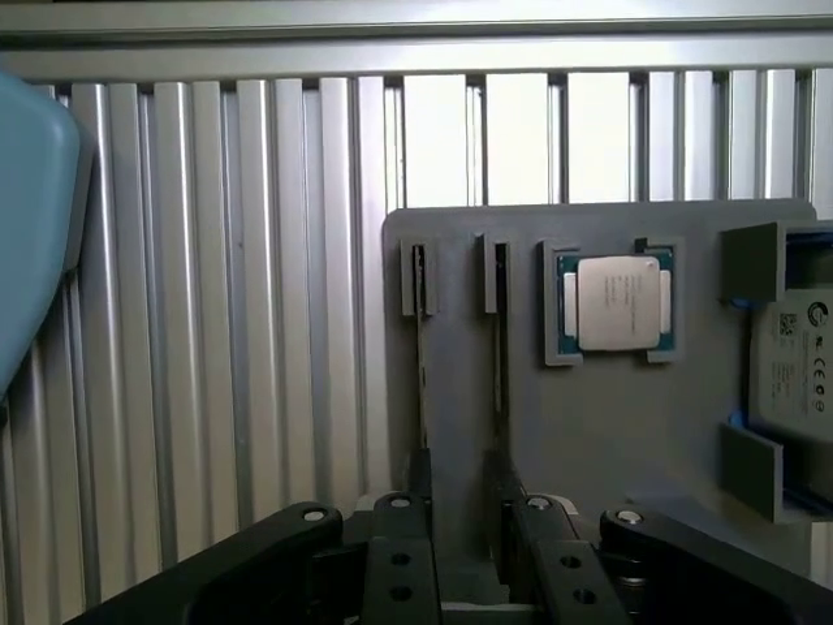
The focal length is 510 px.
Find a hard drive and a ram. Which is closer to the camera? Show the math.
Hard drive: pixel (797, 358), depth ~ 21.0 cm
Ram: pixel (499, 366), depth ~ 23.8 cm
Comparison: 21.0 < 23.8
Closer: hard drive
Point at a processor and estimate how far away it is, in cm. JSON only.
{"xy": [617, 301], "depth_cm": 23.1}
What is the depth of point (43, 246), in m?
0.216
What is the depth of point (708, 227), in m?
0.244
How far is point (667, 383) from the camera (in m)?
0.247
